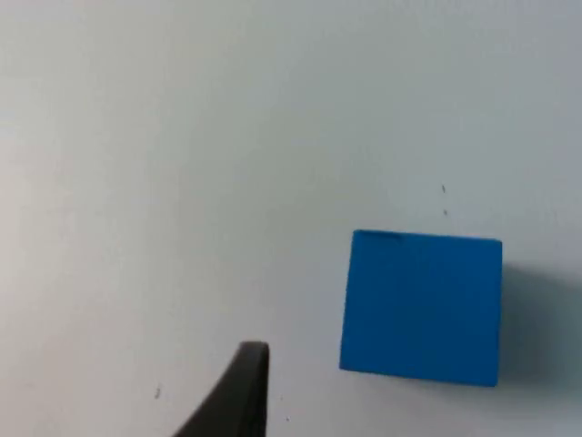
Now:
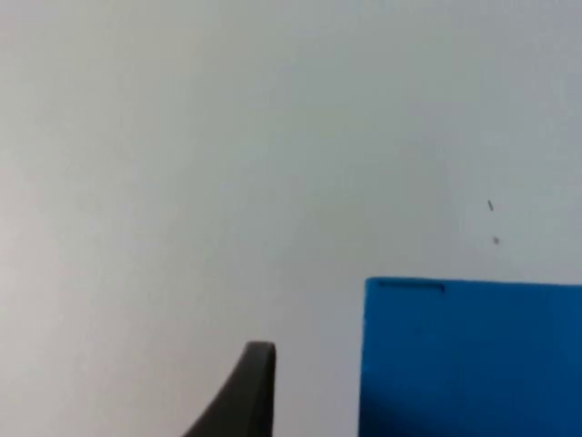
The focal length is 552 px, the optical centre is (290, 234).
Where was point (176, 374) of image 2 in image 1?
[224, 298]
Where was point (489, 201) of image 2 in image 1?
[443, 185]
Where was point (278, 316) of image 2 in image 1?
[296, 261]
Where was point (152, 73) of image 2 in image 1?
[206, 80]
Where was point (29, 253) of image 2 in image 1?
[117, 211]
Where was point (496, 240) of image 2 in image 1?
[449, 213]
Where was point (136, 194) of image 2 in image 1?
[195, 171]
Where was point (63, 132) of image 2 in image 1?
[140, 122]
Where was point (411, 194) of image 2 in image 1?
[392, 178]
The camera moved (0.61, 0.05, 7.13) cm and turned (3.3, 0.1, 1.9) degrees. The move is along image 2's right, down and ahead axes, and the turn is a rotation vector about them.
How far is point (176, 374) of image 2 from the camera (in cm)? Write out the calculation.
Match in image 1: (224, 298)
Lens distortion: small
Without the rotation = (224, 298) rotated by (-3.3, -0.1, -1.9) degrees = (225, 333)
Disparity in x = 225 − 176 = 49 px
Pixels from centre = 225 − 290 = -65 px
Depth = (focal length × move right − pixels from centre × move ahead) ÷ disparity = (552 × 0.61 − (-65) × 7.13) ÷ 49 = (336.72 − (-463.45)) ÷ 49 = 800.17 ÷ 49 = 16.3 cm
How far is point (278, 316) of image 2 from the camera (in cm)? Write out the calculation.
Match in image 1: (296, 261)
Lens distortion: small
Without the rotation = (296, 261) rotated by (-3.3, -0.1, -1.9) degrees = (296, 293)
Disparity in y = 293 − 316 = -23 px
Pixels from centre = 293 − 234 = 59 px
Depth = (focal length × move down − pixels from centre × move ahead) ÷ disparity = (552 × 0.05 − 59 × 7.13) ÷ (-23) = (27.6 − 420.67) ÷ (-23) = -393.07 ÷ (-23) = 17.1 cm
